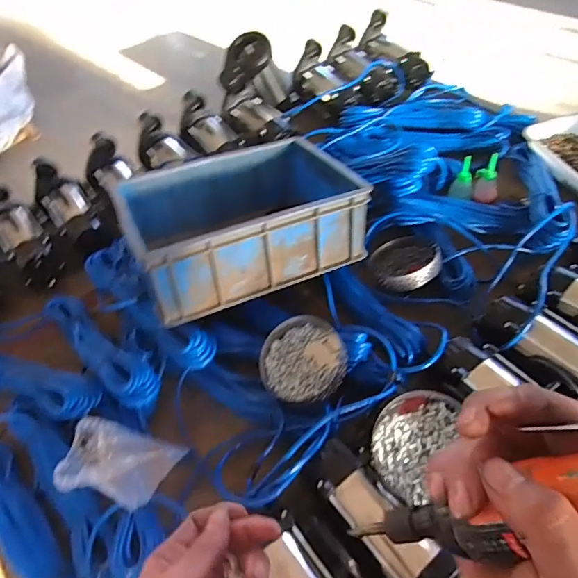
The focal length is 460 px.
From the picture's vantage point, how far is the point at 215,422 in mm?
737

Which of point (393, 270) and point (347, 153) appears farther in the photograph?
point (347, 153)

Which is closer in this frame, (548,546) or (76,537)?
(548,546)

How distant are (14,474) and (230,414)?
1.137 ft

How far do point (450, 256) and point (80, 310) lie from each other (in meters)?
0.73

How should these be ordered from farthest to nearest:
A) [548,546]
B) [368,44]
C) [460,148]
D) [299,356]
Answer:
[368,44] > [460,148] > [299,356] > [548,546]

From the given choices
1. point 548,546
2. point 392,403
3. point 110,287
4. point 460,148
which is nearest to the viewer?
point 548,546

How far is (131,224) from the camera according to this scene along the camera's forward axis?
29.43 inches

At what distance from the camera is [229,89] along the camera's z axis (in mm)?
1202

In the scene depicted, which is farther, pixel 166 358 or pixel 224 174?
pixel 224 174

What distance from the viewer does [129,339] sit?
825 millimetres

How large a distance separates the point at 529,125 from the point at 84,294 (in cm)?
112.3

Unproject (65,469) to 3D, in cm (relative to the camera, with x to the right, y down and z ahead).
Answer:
(-32.1, 25.9, 65.9)

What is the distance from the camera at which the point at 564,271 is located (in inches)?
31.40

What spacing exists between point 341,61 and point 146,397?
1.16m

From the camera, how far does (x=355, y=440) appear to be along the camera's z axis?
2.225 ft

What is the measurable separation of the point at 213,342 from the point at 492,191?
725 mm

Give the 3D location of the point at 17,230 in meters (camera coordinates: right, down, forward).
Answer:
(-0.626, -0.135, 1.057)

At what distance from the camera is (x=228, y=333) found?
0.80 meters

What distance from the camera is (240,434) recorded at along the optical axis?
720 millimetres

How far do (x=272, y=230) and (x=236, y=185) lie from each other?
296mm

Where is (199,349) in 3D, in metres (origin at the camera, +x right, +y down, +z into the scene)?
(-0.150, 0.101, 0.764)

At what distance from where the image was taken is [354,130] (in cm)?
119.0
